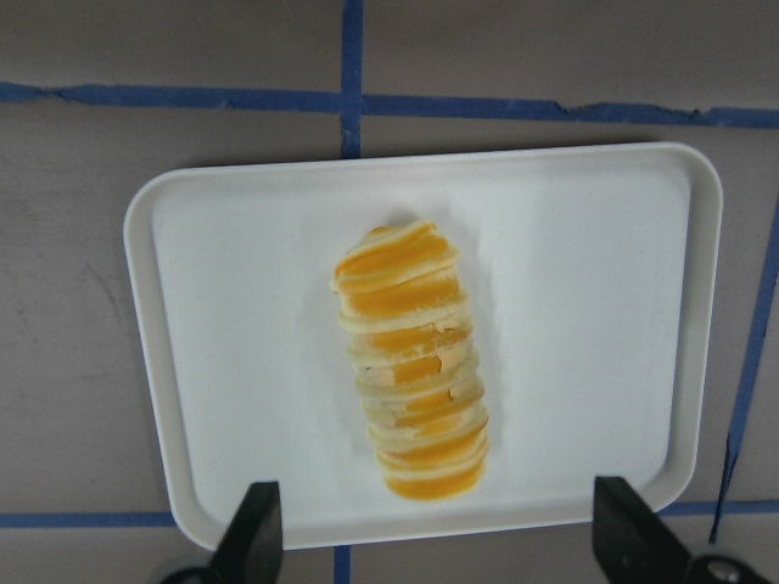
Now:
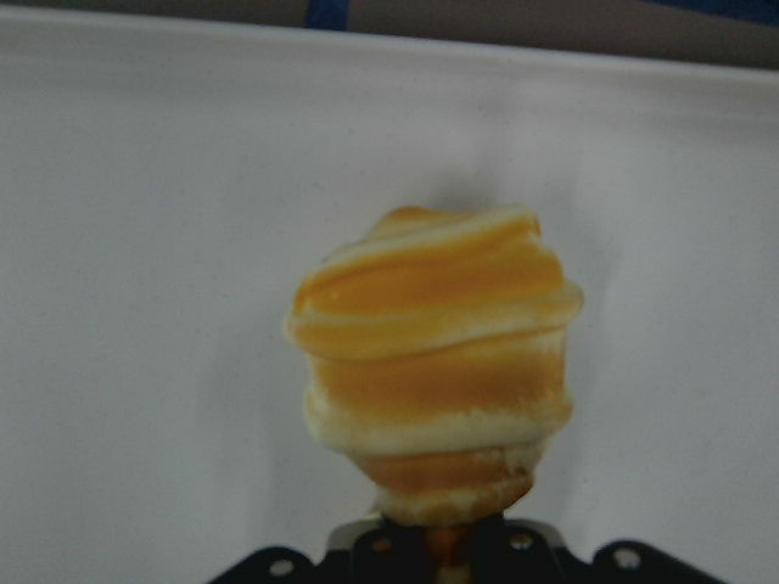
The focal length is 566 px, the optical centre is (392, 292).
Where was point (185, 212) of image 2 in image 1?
[290, 246]
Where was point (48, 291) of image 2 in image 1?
[226, 294]
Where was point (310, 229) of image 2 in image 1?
[353, 246]
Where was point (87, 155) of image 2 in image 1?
[241, 225]
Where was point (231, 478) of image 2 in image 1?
[326, 381]
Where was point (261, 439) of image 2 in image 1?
[339, 358]
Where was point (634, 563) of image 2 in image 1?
on the gripper
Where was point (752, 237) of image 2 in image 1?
[578, 221]
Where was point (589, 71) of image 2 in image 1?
[479, 152]
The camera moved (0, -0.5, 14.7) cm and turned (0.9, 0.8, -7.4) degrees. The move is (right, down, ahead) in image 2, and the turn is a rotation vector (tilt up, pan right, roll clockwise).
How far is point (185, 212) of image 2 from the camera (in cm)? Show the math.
Match in image 1: (290, 246)
Lens distortion: small
Without the rotation = (290, 246) rotated by (-0.9, -0.8, 7.4) degrees = (288, 242)
Shift in x = 288 - 185 = 103 px
Pixels from centre = 288 - 392 = -104 px
Depth = (focal length * move right - pixels from centre * move ahead) / shift = (566 * 0 - (-104) * 14.7) / 103 = (0 - (-1528.8)) / 103 = 1528.8 / 103 = 14.8 cm
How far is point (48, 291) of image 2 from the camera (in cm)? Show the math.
Match in image 1: (226, 294)
Lens distortion: small
Without the rotation = (226, 294) rotated by (-0.9, -0.8, 7.4) degrees = (218, 281)
Shift in x = 218 - 48 = 170 px
Pixels from centre = 218 - 392 = -174 px
Depth = (focal length * move right - pixels from centre * move ahead) / shift = (566 * 0 - (-174) * 14.7) / 170 = (0 - (-2557.8)) / 170 = 2557.8 / 170 = 15.0 cm
